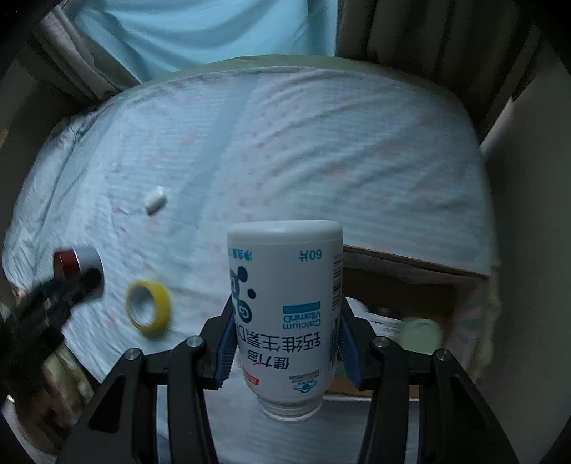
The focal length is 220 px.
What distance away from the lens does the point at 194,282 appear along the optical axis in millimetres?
360

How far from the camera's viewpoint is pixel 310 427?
26.3 centimetres

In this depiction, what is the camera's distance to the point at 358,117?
0.379 m

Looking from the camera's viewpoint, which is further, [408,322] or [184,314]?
[184,314]

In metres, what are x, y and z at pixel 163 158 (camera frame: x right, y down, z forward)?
(-0.289, -0.203, 0.436)

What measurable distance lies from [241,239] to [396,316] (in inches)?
11.93

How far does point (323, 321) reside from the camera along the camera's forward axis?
76mm

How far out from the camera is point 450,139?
0.336 metres

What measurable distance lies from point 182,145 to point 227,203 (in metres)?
0.216

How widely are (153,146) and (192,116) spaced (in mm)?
127

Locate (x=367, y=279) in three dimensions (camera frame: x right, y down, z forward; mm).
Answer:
(122, 53, 307)

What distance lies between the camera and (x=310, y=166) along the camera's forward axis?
369 mm

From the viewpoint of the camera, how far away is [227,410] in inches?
11.48

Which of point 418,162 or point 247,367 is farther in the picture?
point 418,162

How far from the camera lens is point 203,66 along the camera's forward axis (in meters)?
0.511

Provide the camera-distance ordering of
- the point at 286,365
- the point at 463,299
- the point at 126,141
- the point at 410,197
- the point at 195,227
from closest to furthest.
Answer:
the point at 286,365 < the point at 463,299 < the point at 410,197 < the point at 195,227 < the point at 126,141

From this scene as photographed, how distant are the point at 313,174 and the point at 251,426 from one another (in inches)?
18.04
